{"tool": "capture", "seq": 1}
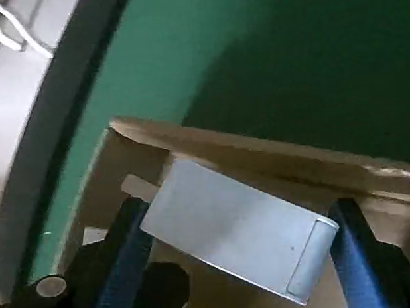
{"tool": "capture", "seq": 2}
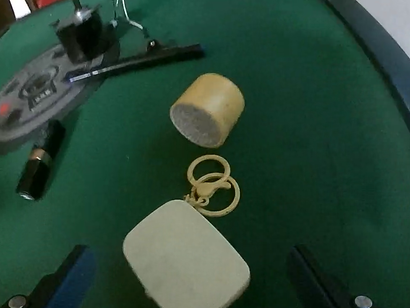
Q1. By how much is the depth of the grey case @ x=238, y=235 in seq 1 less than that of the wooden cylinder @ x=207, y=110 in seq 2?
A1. 3.9 centimeters

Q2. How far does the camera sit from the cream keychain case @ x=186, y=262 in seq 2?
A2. Approx. 11.6 centimeters

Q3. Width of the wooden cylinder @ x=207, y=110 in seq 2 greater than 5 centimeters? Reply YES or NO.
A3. NO

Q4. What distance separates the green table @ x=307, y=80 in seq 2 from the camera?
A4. Approx. 19.0 centimeters

